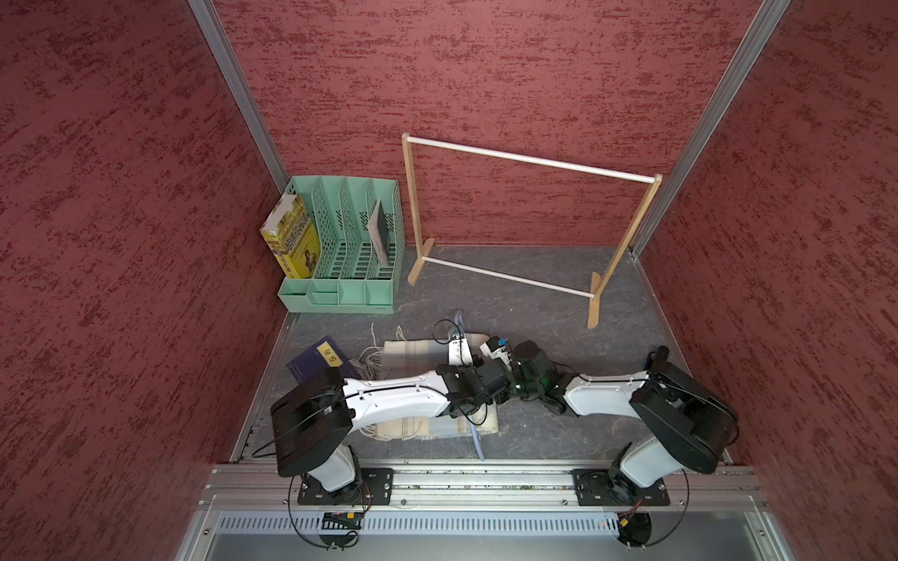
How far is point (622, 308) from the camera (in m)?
1.076
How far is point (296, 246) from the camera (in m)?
0.992
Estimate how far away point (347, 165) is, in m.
1.021
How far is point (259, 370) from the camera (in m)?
0.952
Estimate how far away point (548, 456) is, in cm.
80.1
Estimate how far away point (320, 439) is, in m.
0.421
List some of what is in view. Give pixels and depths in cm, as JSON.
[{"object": "wooden clothes rack", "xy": [424, 246], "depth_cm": 122.5}, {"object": "yellow book", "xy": [289, 232], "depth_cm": 95.7}, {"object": "green plastic file organizer", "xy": [347, 282], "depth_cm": 102.1}, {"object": "aluminium rail frame", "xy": [446, 511], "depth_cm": 74.5}, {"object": "dark thin book in organizer", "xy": [377, 227], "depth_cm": 102.8}]
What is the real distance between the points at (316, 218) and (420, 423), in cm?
67.9
